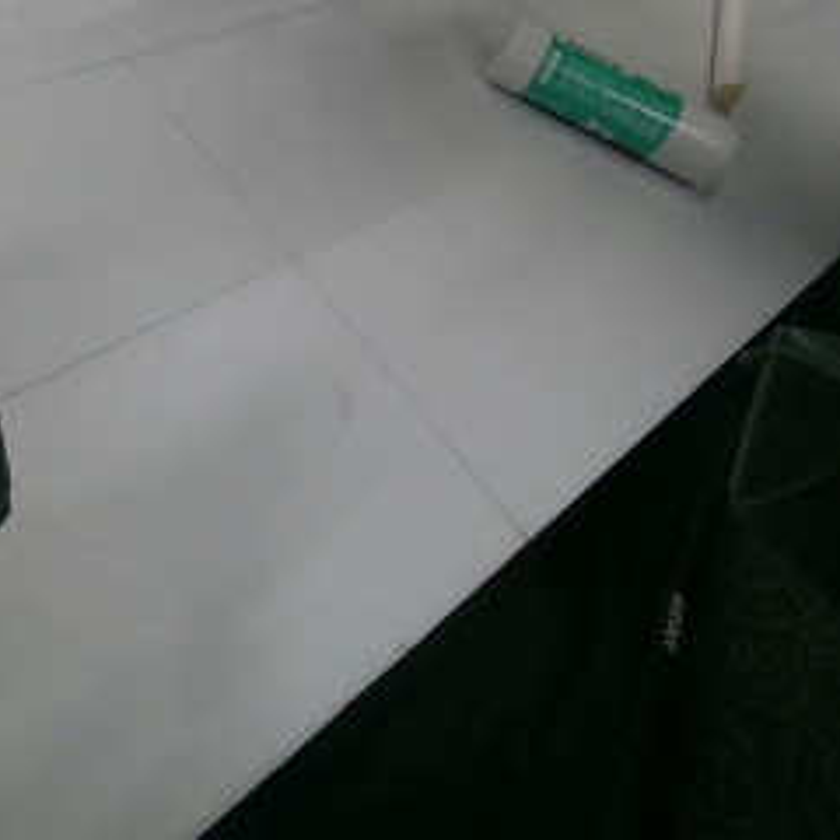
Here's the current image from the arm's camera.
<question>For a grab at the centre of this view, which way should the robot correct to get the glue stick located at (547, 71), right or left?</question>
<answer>right</answer>
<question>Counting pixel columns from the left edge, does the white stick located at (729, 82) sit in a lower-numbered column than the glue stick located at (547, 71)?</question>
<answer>no</answer>
